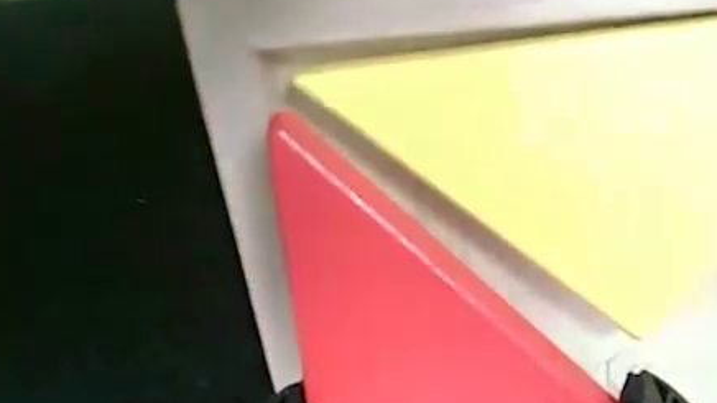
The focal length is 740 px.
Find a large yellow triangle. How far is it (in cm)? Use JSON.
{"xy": [637, 138], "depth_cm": 11.6}
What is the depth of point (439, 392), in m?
0.115
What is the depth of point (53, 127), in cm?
12.3
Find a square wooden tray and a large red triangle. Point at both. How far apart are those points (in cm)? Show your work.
Square wooden tray: pixel (227, 120), depth ≈ 11.8 cm
Large red triangle: pixel (408, 336), depth ≈ 11.2 cm
Gap across the image ≈ 4.4 cm
Depth gap = 11.8 - 11.2 = 0.6 cm
Straight-line distance = √(gap across the image² + depth gap²) = √(4.4² + 0.6²) = 4.4 cm
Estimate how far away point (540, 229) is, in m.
0.122
